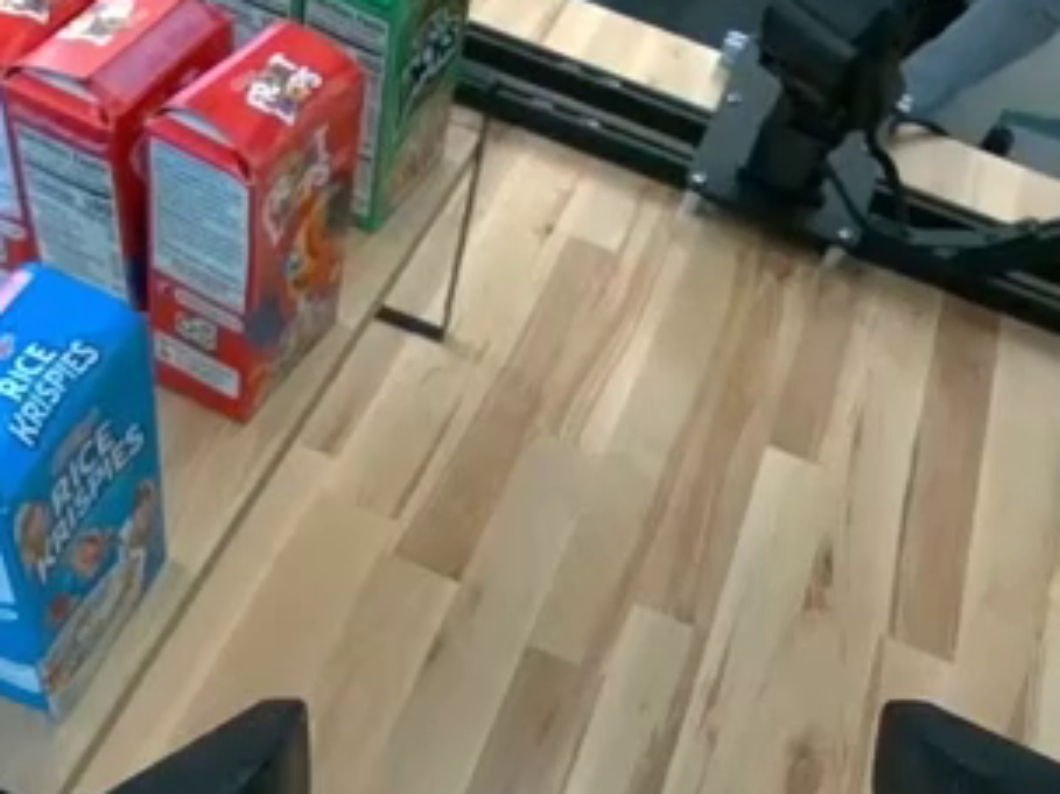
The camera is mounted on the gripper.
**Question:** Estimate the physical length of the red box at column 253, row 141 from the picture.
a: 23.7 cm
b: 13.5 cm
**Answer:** b: 13.5 cm

